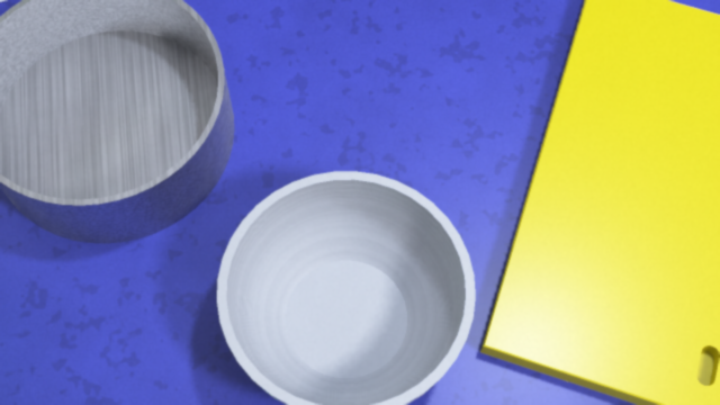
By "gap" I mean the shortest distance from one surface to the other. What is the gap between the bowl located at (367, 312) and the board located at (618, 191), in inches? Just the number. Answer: 0.6
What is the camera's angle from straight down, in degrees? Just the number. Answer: 24
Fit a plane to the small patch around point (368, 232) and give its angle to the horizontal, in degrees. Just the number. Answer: 53
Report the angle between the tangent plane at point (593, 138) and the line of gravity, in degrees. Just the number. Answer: 90
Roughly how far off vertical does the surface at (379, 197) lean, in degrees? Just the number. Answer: 12
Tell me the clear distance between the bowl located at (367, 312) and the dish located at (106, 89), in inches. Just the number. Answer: 1.1
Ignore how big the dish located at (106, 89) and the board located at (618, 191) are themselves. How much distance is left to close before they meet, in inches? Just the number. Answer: 4.3
